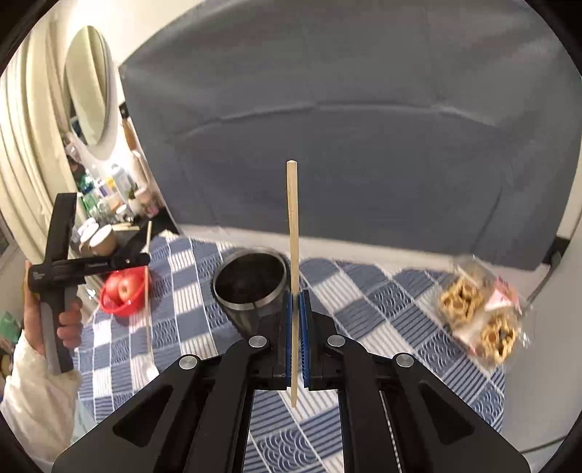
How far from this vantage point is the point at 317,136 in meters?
0.372

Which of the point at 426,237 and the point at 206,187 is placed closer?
the point at 426,237

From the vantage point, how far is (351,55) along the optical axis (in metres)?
0.252

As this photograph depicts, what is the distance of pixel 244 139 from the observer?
429mm

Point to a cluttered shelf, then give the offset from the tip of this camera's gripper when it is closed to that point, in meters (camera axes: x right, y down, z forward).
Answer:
(105, 196), offset (-0.832, -0.240, 0.608)

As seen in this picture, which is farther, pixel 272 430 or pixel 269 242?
pixel 269 242

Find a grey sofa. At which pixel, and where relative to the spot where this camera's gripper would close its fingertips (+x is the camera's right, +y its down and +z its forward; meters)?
(345,127), offset (0.094, -0.233, 0.212)

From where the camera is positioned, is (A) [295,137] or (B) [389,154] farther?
(A) [295,137]

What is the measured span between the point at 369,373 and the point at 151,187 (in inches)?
32.09

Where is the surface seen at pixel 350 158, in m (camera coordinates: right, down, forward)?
(0.109, -0.151, 0.378)

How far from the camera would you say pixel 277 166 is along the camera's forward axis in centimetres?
44.8

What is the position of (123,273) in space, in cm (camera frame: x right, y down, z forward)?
(-46.4, 8.9, 49.3)

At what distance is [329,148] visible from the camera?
38.0 cm

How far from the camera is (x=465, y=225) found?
1.165ft

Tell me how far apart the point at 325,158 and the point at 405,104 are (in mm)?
183

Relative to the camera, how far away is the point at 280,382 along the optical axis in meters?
0.065

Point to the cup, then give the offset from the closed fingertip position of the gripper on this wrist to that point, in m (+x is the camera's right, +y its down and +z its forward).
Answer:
(251, 283), offset (-0.060, 0.027, 0.203)

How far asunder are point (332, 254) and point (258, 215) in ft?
0.687

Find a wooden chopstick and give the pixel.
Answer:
(292, 225)

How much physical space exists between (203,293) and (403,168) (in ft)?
1.603

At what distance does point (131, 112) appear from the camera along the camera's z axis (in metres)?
0.477
